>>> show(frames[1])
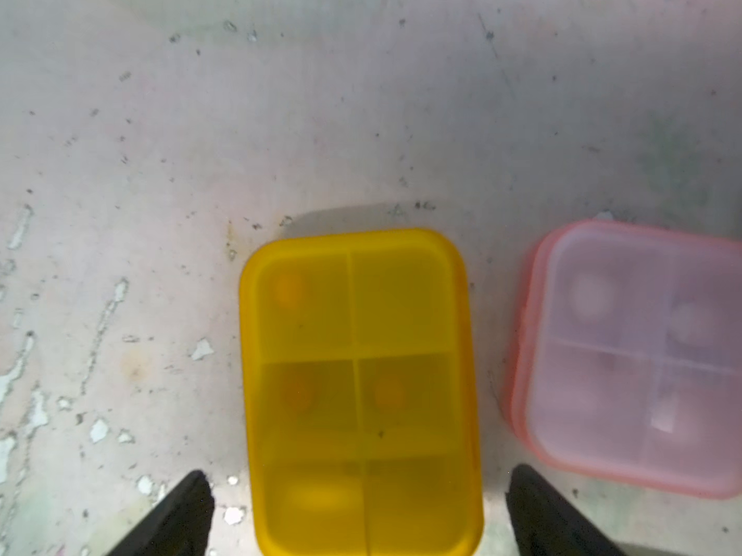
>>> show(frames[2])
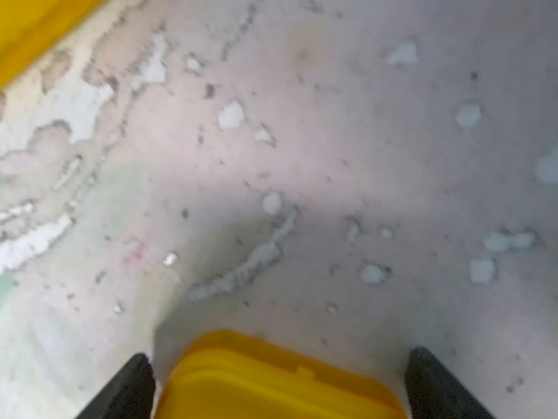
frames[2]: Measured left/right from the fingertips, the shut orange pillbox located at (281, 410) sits 2 mm to the right.
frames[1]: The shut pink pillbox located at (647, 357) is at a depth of 102 mm.
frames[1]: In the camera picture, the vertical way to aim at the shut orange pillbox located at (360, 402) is up.
